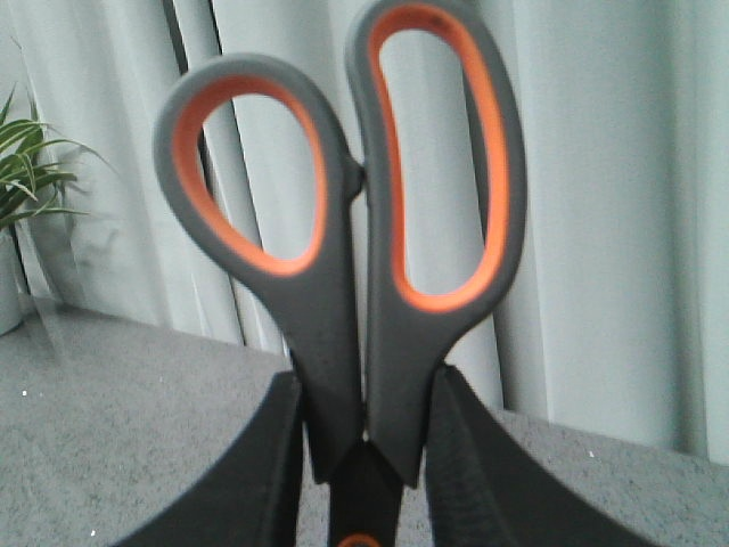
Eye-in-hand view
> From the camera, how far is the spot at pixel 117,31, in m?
0.659 m
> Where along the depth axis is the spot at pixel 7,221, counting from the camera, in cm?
80.6 cm
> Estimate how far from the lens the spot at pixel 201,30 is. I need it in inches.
23.0 in
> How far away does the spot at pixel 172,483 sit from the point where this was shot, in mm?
453 mm
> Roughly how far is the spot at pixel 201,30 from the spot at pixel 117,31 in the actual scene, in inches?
5.7 in
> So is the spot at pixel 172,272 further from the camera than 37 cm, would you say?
yes
